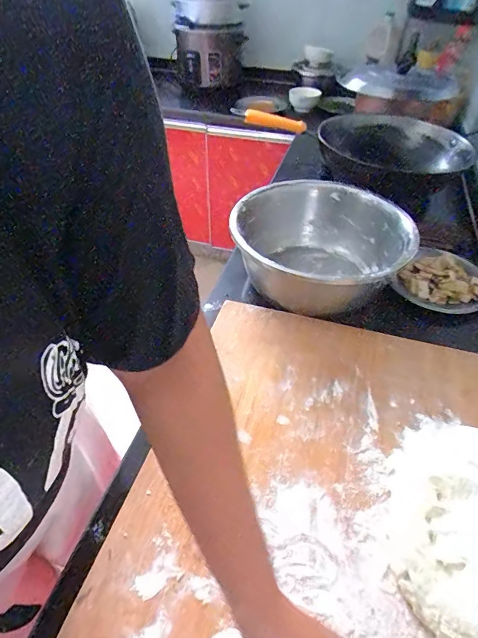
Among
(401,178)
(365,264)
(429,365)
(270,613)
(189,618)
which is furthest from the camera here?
(401,178)

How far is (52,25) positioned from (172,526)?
0.460 meters

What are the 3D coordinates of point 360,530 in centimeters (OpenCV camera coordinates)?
(14.2, 24.6, 44.6)

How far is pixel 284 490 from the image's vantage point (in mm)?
484

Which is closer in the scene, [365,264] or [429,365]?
[429,365]

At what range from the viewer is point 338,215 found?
86.1 cm

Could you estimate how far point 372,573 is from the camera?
0.410 meters

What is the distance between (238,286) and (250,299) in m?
0.038

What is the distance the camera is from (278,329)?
66.6 centimetres

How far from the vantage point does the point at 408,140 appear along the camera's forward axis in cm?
109.2

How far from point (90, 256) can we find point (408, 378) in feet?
1.679

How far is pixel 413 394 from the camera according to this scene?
578mm

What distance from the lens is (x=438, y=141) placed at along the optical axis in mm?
1007

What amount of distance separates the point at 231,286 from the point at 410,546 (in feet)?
1.750

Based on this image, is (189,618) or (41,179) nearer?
(41,179)

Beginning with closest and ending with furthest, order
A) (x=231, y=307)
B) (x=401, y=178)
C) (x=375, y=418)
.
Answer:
(x=375, y=418)
(x=231, y=307)
(x=401, y=178)

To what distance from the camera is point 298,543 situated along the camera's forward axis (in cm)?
43.8

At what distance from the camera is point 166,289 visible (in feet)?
0.897

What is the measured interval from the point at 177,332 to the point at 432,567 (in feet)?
1.116

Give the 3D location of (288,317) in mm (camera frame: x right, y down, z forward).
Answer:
(89, -3, 687)

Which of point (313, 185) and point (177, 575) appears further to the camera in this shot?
point (313, 185)

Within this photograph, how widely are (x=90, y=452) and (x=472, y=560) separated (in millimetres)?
454

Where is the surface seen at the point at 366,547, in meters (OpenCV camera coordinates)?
(0.143, 0.256, 0.430)
